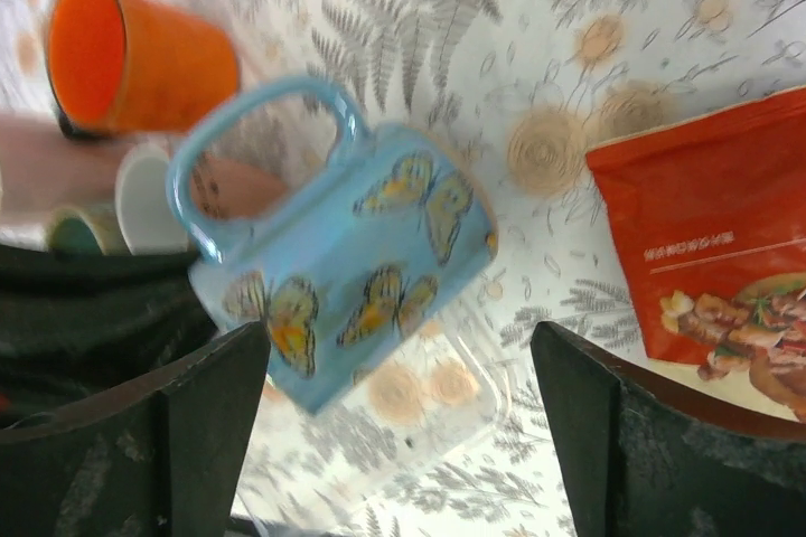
**If the photo were rotated 180 degrees, which side would the orange cup at pixel 141,60 end up on, right or left?**
right

**If a tool sits on the right side of the pale pink cup at pixel 22,172 in the camera's view and pushes it sideways, will the pale pink cup at pixel 22,172 move away from the gripper?**
yes

**Where would you grab the pale pink cup at pixel 22,172, its right or left side, to pull it in toward the middle of the image?**
right

**In top-left-origin pixel coordinates, is the y of the blue butterfly mug minus the y of the pale pink cup at pixel 22,172 positive or negative?**
positive

**To keep the orange cup at pixel 141,60 from colliding with the blue butterfly mug, which sideways direction in the image should it not be moved, left or right?**
right

**Suppose the blue butterfly mug and the orange cup at pixel 141,60 were aligned directly in front of the lens, one behind the other. Which would be hidden, the orange cup at pixel 141,60 or the blue butterfly mug?**
the orange cup

